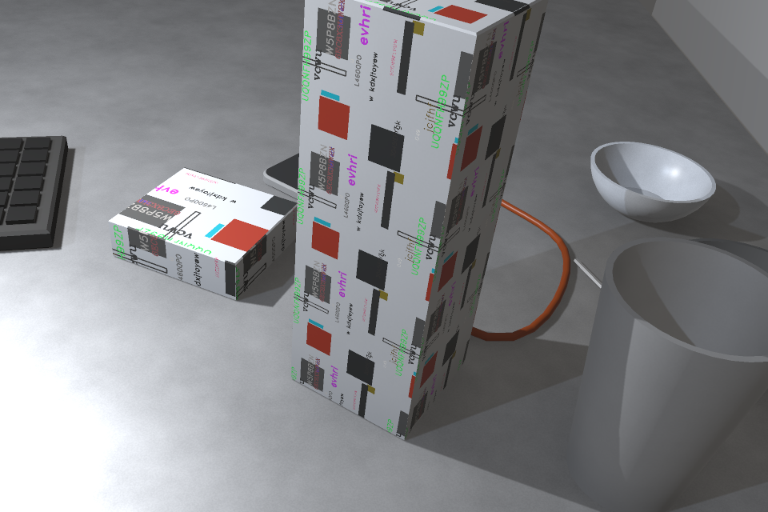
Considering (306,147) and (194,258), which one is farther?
(194,258)

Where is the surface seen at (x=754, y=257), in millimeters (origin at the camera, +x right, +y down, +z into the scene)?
(254, 1, 494)

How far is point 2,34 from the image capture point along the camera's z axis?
0.725 meters

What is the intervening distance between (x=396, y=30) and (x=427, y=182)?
58mm

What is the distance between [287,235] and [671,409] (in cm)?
26.9

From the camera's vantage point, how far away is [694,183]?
1.859 feet

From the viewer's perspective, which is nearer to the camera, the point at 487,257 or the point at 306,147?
the point at 306,147

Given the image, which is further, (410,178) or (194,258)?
(194,258)

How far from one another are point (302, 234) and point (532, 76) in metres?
0.528

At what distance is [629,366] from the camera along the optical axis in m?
0.286

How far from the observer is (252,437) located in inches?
13.78

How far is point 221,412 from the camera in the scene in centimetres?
36.0

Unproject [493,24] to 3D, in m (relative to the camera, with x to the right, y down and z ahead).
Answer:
(0.038, -0.080, 0.249)

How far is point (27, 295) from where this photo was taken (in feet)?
1.363

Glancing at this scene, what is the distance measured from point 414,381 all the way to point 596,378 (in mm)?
81

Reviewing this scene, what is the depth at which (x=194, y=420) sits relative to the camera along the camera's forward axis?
1.164 ft

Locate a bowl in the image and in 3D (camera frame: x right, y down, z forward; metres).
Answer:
[650, 180], at (0.218, -0.062, 0.589)

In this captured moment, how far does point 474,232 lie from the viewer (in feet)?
1.065
